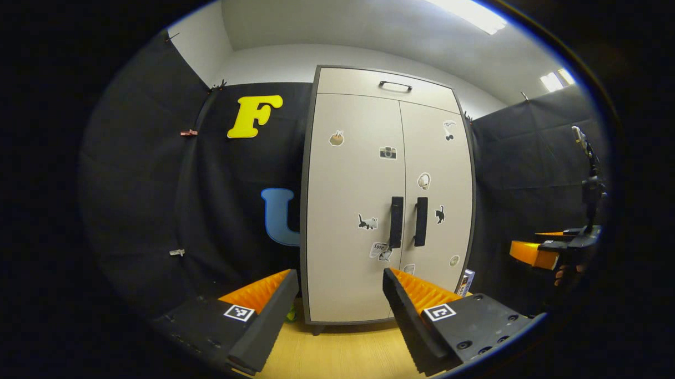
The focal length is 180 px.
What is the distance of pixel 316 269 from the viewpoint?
432 mm

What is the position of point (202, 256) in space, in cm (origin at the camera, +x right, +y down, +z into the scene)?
(-73.8, 41.8, 69.3)

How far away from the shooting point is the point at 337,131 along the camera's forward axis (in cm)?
45.6

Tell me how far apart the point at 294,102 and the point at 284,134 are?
24.0 cm

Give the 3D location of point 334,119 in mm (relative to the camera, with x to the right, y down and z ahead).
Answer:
(-9, -221, 458)

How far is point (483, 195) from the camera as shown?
1.01m

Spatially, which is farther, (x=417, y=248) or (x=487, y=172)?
(x=487, y=172)

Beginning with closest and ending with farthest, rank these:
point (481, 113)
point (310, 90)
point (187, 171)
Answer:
1. point (187, 171)
2. point (310, 90)
3. point (481, 113)

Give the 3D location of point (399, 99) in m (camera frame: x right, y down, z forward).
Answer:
(0.198, -0.327, 0.474)

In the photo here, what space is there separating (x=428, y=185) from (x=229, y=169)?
862 mm

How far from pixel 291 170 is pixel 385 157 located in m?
0.50

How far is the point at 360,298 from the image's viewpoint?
43.6cm

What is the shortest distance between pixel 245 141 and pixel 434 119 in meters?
0.85

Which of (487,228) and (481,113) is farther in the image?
(481,113)

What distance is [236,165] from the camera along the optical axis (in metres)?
0.77

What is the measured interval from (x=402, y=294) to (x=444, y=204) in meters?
0.44

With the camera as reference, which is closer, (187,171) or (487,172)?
(187,171)

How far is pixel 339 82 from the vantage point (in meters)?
0.47

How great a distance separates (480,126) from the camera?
3.429 feet

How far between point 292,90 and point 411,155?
0.84 metres

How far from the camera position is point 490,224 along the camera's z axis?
0.92 metres

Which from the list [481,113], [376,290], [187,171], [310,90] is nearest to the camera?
[376,290]

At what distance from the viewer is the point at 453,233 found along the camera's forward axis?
1.463 feet
